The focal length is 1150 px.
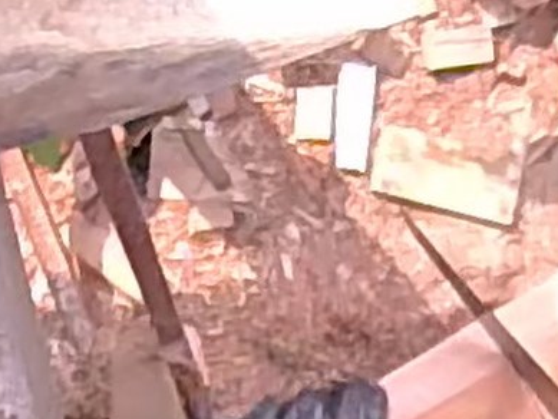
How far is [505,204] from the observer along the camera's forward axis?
1.298 metres

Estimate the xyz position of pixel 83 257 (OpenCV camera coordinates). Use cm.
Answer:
(-22.5, 5.5, 135.3)

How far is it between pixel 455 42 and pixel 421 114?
94mm

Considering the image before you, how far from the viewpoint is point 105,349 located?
4.148ft

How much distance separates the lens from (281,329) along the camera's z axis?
127.7cm

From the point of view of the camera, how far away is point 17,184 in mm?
1226

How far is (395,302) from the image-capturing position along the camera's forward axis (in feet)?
4.168

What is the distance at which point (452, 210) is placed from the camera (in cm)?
128.8

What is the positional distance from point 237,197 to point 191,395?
26.5cm

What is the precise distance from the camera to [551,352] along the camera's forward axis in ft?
1.829

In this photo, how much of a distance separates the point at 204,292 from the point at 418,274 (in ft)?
0.779

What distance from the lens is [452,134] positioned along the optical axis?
1307 mm

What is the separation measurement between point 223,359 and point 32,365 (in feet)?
2.009

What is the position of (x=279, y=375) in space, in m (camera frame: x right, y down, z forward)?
(0.001, 0.178, 1.261)

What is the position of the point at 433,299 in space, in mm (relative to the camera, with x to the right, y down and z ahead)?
(169, 97, 1255)

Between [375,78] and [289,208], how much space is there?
0.177 meters

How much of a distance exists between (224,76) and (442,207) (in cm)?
67.4

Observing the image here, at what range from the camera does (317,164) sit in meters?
1.308
